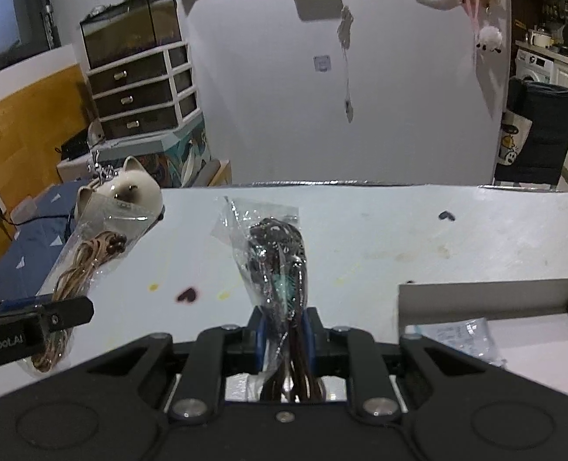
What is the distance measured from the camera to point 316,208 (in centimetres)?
54.1

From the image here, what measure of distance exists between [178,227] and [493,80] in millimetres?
1113

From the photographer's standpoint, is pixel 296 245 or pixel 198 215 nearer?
pixel 296 245

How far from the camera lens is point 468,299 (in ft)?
1.039

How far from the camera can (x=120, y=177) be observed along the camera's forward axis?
516 millimetres

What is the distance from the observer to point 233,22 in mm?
954

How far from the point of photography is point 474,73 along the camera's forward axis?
2.914 feet

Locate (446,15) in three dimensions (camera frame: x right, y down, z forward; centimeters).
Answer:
(52.5, -70.6, 79.0)

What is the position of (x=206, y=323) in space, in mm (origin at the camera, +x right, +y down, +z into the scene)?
(-95, 114, 379)

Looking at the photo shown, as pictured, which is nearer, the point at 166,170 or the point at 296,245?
the point at 296,245

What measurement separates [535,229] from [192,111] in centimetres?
111.1

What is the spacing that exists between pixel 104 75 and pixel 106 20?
202 mm

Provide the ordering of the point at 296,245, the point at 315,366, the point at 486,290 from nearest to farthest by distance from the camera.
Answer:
the point at 315,366
the point at 296,245
the point at 486,290

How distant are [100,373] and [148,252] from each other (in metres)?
0.476

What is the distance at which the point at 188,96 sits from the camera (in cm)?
106.7

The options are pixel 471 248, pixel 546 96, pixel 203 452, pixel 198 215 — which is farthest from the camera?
pixel 546 96

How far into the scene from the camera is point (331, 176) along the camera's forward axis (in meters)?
1.252

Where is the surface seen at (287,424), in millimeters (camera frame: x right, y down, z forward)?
(0, 35, 51)

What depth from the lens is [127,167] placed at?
1.744ft

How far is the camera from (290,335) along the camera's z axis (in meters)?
0.122

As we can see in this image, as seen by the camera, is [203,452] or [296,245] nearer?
[203,452]

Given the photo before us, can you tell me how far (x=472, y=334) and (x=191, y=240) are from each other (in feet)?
1.412

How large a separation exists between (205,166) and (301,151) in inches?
14.94
